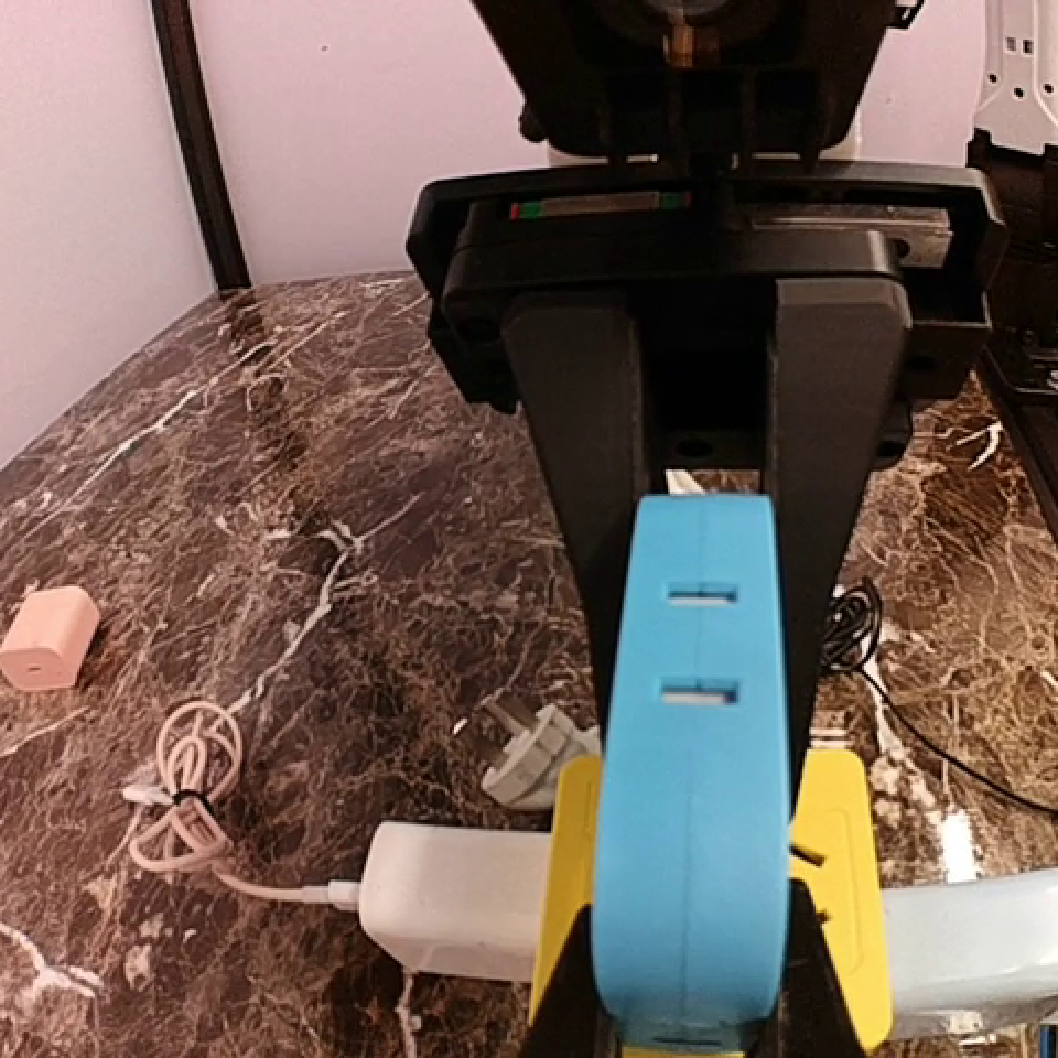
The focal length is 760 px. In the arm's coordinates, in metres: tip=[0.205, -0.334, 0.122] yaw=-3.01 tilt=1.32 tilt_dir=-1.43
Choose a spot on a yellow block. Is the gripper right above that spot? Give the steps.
Yellow block: pixel (832, 827)
Spot straight below the gripper: (648, 933)
Offset right in the image ≈ 0.033 m
Offset up in the image ≈ 0.026 m
Image right, in the arm's axes = (cos(yaw), sin(yaw)) = (cos(-3.01), sin(-3.01)) = (-0.991, -0.131)
Image up, in the arm's axes = (-sin(yaw), cos(yaw)) = (0.131, -0.991)
Move = offset right × image right + offset up × image up = 0.033 × (-0.991, -0.131) + 0.026 × (0.131, -0.991) = (-0.029, -0.030) m
Goal = tip + move = (0.205, -0.334) + (-0.029, -0.030) = (0.176, -0.364) m
Distance to move = √((-0.029)² + (-0.030)²) = 0.042 m
Lined up (within 0.02 m)? 0.042 ≥ 0.02, so no
